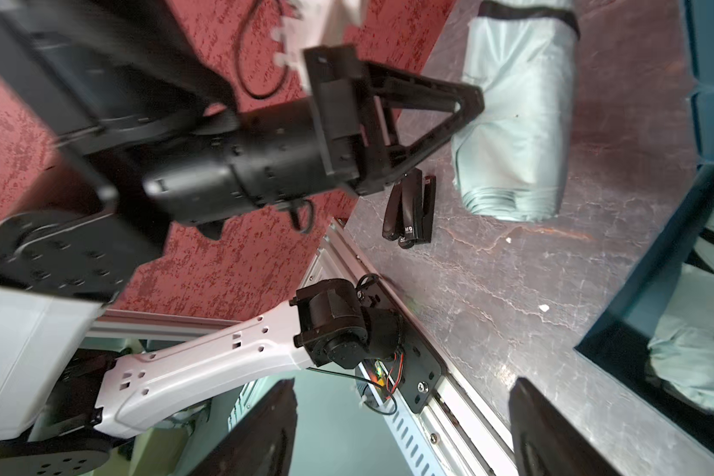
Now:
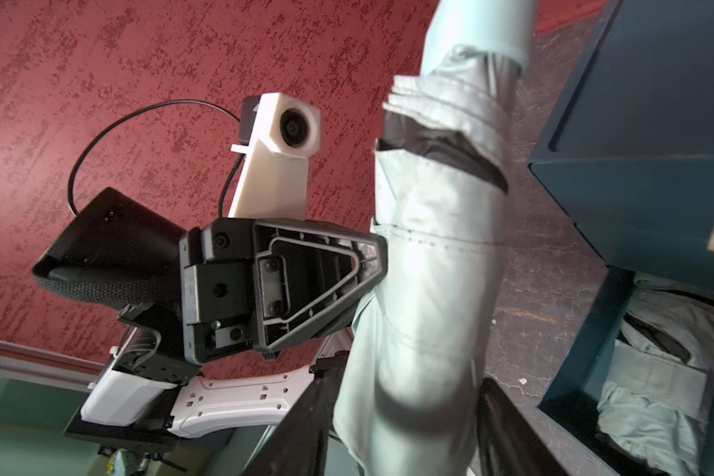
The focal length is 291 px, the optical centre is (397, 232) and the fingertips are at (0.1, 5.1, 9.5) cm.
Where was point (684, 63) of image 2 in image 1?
out of view
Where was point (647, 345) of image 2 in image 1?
out of view
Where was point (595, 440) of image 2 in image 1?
[644, 383]
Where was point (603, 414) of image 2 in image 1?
[660, 356]
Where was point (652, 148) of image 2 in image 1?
out of view
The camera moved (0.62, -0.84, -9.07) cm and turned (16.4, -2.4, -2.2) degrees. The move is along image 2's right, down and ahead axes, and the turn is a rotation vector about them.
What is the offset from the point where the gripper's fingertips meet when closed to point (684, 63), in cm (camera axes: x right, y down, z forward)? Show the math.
Match in image 1: out of view, so can't triangulate
Depth by eye ≈ 14.6 cm
Right of the camera ≈ 14.5 cm
Down from the camera ≈ -7.9 cm
Offset = (right, down, depth) - fingertips = (14.5, -7.9, 14.6) - (0.1, 5.1, 9.5) = (14.4, -13.0, 5.1) cm
Between the fingers? no
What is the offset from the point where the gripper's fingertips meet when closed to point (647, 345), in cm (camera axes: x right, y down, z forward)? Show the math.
Match in image 1: out of view, so can't triangulate
Depth by eye ≈ 23.8 cm
Right of the camera ≈ 20.6 cm
Down from the camera ≈ 8.7 cm
Offset = (right, down, depth) - fingertips = (20.6, 8.7, 23.8) - (0.1, 5.1, 9.5) = (20.5, 3.6, 14.3) cm
Between the fingers? no
